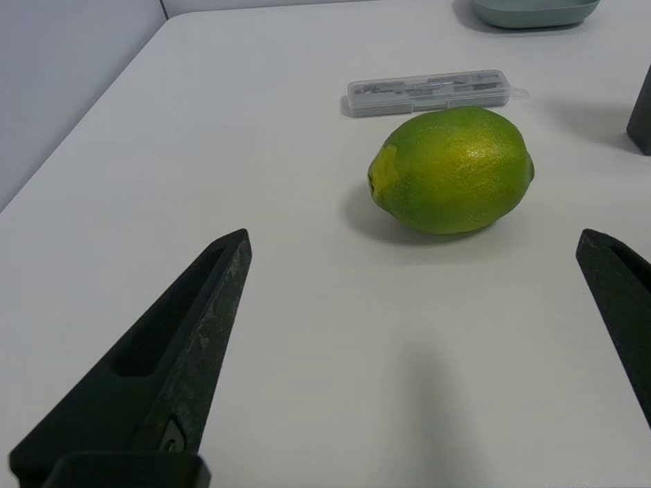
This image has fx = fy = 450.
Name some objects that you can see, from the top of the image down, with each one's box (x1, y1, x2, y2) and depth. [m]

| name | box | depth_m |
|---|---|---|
| clear plastic case | [347, 70, 511, 117] | 0.348 |
| green lime | [368, 107, 534, 234] | 0.210 |

